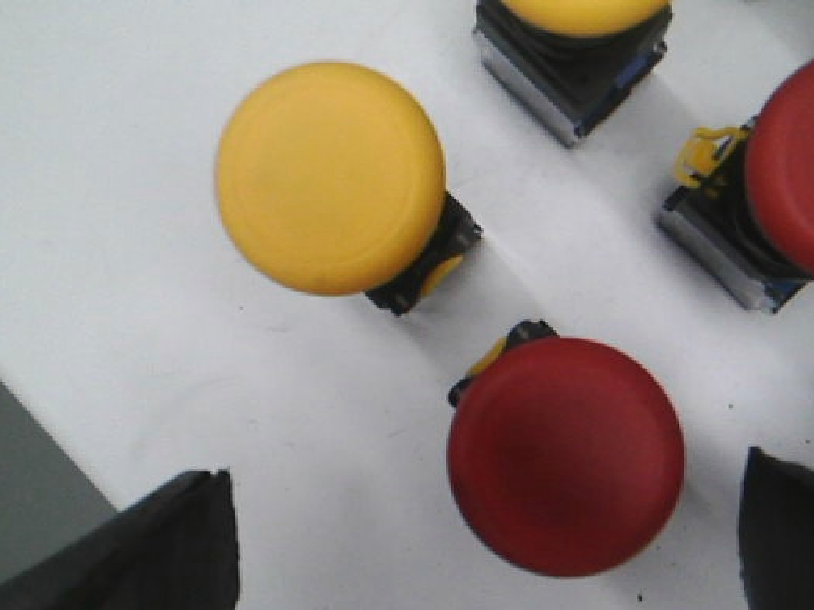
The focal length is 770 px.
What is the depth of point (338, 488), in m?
0.200
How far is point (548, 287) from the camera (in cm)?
19.7
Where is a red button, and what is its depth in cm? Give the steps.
Position in the image: (567, 441)
Opposite edges: (565, 338), (565, 574)
Size in pixels = 574 − 338 = 236 px
Actual size ≈ 3.8 cm
Distance = focal length × actual size / size in pixels = 770 × 3.8 / 236 = 12.4 cm
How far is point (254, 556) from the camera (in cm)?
20.1
